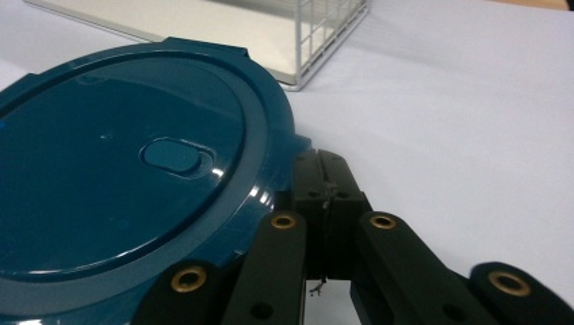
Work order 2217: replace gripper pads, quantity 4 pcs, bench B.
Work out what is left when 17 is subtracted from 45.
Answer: Subtracting 17 from 45 leaves 28.
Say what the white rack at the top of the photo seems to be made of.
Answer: Coated metal wire.
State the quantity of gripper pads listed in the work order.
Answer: The work order lists 4 pcs of gripper pads.
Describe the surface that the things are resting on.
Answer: They are resting on a smooth, plain white tabletop or covering.
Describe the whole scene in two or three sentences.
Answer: A round, dark blue lid with a small oval tab lies at the left, next to the black jaws of a gripper. Behind it is part of a white wire rack or basket with a pale flat base. Everything rests on a plain white surface.
depth of the dark blue lid near x=122, y=163
Answer in centimeters.
Answer: The estimated depth of the dark blue lid near x=122, y=163 from the camera is 11.3 centimetres.
